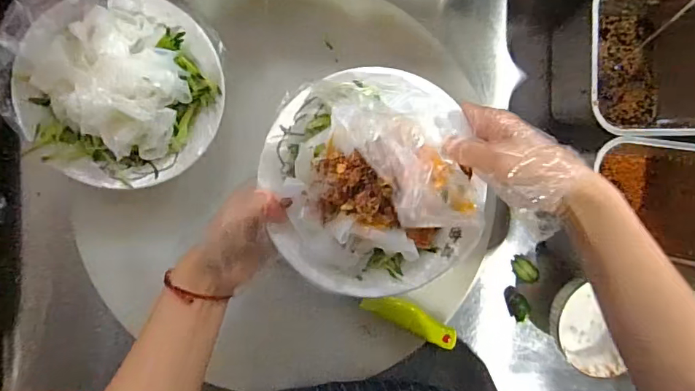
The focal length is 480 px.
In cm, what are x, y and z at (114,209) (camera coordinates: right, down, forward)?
(-25.2, 1.5, 53.6)

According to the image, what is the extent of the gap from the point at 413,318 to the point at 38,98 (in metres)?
0.45

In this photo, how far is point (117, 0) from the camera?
18.12 inches

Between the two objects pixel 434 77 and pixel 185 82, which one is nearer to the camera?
pixel 185 82

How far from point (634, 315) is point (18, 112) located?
570 millimetres

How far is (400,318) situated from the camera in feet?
1.81

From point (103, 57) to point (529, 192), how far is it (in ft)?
1.26

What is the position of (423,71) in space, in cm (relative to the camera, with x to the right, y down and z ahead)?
(8.8, -14.3, 54.5)

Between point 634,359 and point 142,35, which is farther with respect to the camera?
point 142,35

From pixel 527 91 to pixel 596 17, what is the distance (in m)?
0.14

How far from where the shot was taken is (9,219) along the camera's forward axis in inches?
21.32

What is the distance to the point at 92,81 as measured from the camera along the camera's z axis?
1.392 feet

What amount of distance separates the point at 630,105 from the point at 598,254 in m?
0.28

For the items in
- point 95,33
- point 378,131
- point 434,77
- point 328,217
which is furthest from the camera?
point 434,77

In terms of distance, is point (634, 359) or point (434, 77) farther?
point (434, 77)

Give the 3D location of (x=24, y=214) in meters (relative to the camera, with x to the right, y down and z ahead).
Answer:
(-0.365, 0.021, 0.563)

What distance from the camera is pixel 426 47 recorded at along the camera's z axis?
53.9 centimetres

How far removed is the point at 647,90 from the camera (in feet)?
1.83

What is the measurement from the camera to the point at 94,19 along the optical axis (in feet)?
1.47

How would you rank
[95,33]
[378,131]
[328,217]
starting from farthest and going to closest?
[95,33] > [328,217] > [378,131]

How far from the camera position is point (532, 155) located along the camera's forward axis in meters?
0.36

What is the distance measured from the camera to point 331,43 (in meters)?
0.53

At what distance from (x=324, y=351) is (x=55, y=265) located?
356 millimetres
